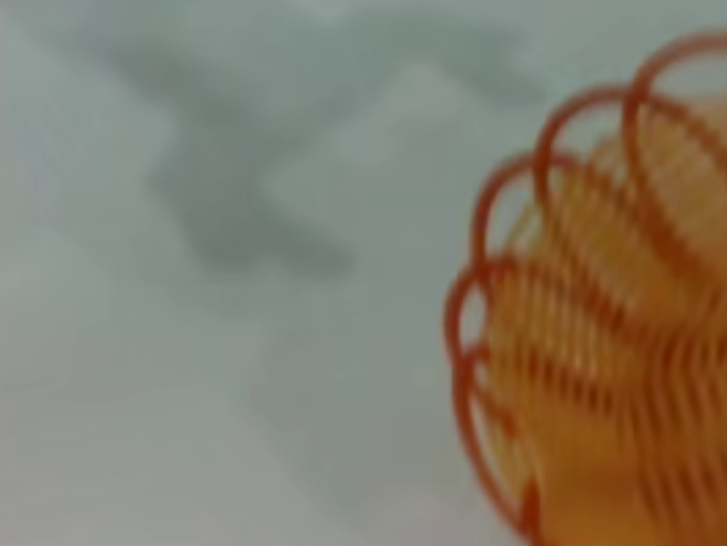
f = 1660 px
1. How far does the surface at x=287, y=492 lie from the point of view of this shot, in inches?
14.7 inches
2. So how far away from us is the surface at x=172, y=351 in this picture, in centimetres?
41.8 centimetres
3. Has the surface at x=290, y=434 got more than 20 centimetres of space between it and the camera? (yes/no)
yes
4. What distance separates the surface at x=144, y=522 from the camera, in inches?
14.9 inches
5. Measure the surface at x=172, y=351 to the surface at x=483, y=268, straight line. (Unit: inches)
4.8 inches
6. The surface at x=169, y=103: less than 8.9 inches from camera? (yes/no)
no
